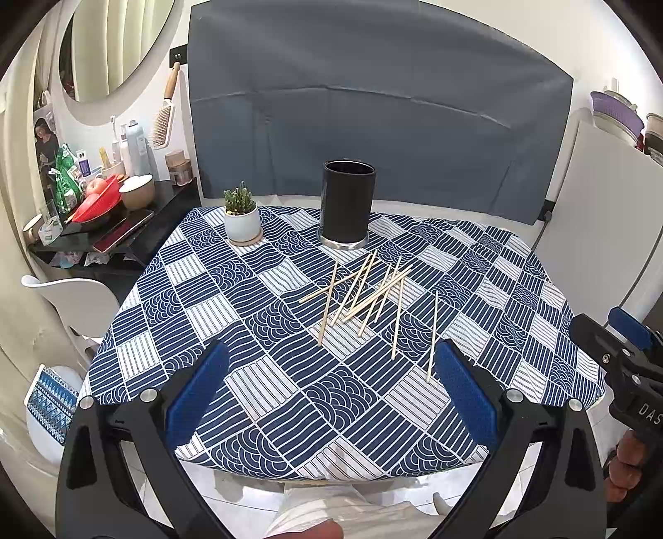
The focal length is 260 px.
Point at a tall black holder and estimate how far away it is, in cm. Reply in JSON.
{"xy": [348, 203], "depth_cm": 47.5}
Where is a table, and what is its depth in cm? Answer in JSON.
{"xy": [265, 386], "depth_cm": 29.9}
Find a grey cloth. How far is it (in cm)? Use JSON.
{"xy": [373, 104], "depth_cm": 53.7}
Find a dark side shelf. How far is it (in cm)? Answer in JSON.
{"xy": [157, 222], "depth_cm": 50.0}
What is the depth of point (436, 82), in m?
0.483
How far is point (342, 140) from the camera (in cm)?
60.5
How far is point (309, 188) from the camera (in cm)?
69.8
